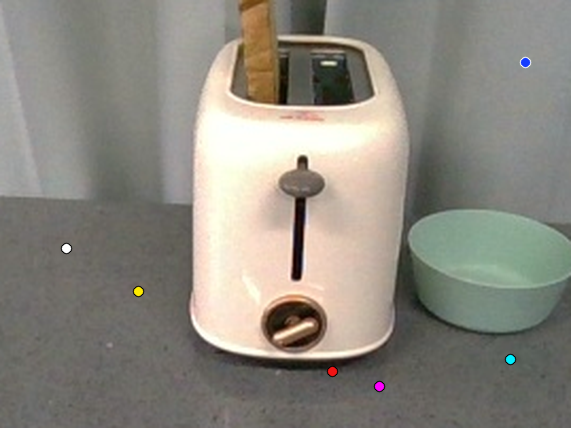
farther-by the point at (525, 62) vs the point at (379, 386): 174 millimetres.
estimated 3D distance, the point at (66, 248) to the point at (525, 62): 400 millimetres.
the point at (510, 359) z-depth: 569 millimetres.
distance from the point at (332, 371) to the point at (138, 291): 170 millimetres.
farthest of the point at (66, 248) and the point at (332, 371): The point at (66, 248).
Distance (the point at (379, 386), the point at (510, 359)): 99 millimetres.
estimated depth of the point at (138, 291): 631 millimetres.
